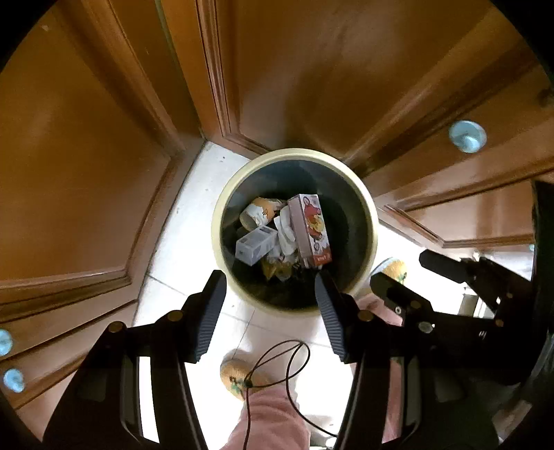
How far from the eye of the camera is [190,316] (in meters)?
0.072

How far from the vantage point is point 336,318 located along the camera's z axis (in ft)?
0.261

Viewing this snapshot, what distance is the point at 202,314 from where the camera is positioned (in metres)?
0.074

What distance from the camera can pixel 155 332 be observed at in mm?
58

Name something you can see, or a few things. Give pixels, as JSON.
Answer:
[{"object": "pale tiled floor", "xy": [180, 238]}, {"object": "round cream-rimmed waste bin", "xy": [219, 221]}, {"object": "thin dark cable", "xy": [277, 363]}, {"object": "white-and-grey rectangular carton", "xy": [255, 244]}, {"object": "printed paper cup", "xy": [258, 214]}]

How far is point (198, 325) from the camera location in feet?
0.221

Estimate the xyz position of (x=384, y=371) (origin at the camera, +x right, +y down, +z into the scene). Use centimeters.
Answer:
(3.4, 4.7, 4.7)

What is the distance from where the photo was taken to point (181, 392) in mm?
40

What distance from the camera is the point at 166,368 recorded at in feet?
0.145

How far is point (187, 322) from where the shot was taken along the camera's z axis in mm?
68
